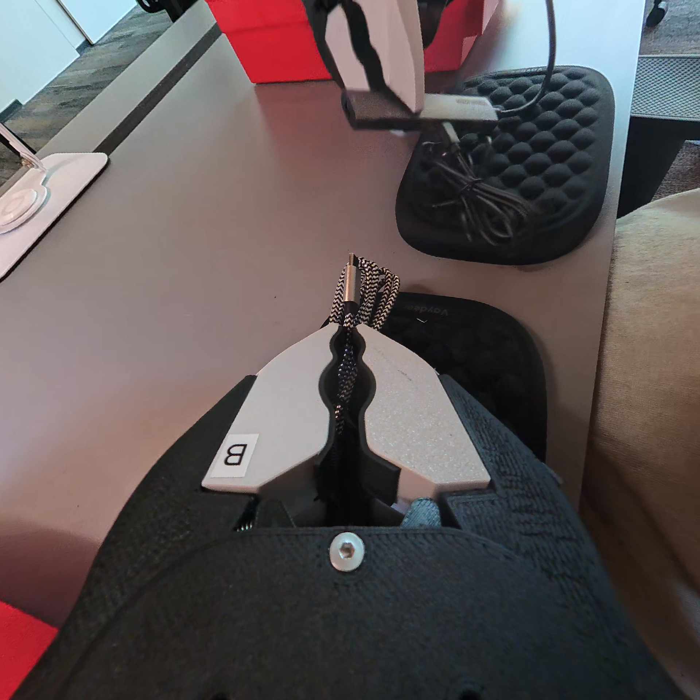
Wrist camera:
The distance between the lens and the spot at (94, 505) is 7.2 in.
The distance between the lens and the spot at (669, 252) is 6.4 in.
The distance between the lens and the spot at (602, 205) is 6.9 in.
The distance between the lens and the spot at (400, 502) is 2.7 in.
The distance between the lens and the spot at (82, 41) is 131.9 in.
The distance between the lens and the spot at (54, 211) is 14.0 in.
